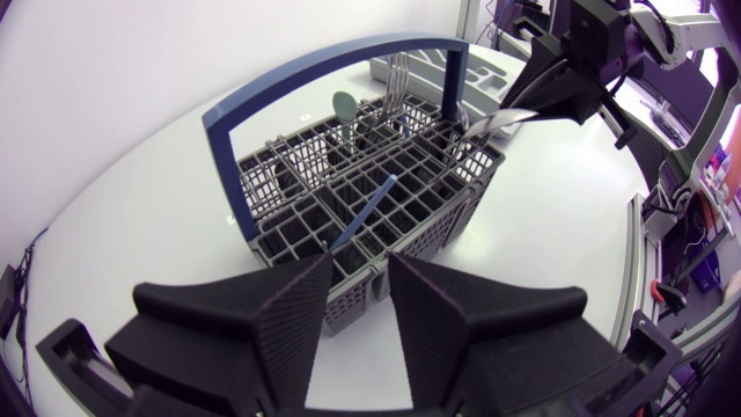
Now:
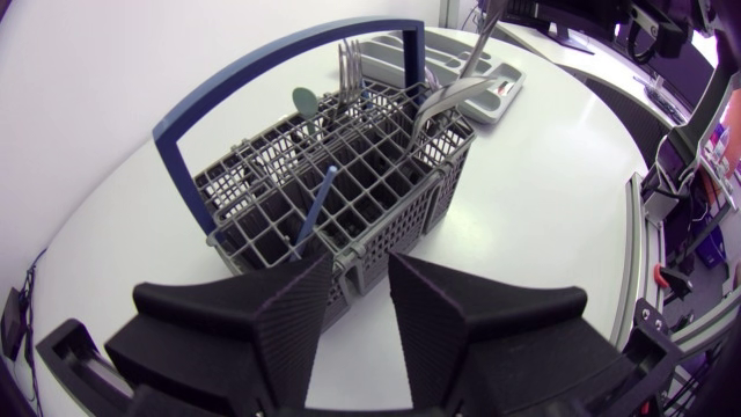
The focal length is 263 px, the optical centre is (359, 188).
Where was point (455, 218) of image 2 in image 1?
[472, 230]
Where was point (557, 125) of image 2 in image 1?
[567, 145]
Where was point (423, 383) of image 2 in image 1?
on the gripper
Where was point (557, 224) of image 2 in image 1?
[563, 240]
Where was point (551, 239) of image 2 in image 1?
[558, 254]
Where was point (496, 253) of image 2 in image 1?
[505, 264]
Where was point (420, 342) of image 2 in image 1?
on the gripper
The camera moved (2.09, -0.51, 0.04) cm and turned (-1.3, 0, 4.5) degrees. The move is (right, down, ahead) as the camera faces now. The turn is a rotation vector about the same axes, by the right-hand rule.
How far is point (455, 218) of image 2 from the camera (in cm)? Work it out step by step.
Match in image 1: (472, 230)
Lens distortion: too large to triangulate
Estimated depth ≈ 30.0 cm
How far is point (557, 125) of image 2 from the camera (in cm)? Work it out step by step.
Match in image 1: (567, 145)
Lens distortion: too large to triangulate
Estimated depth ≈ 41.8 cm
